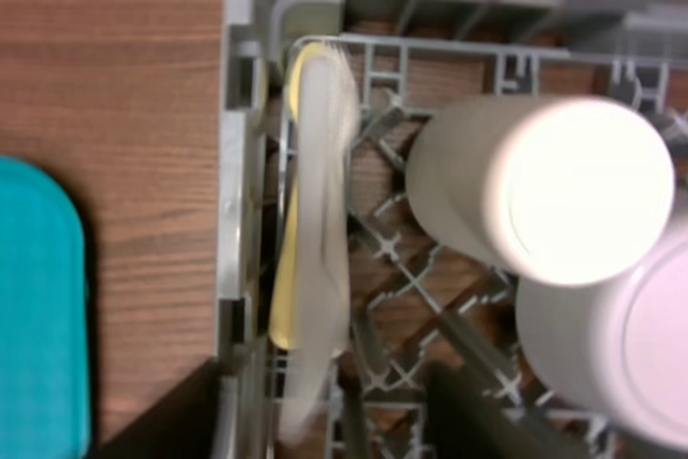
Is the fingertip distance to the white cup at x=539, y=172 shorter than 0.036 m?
no
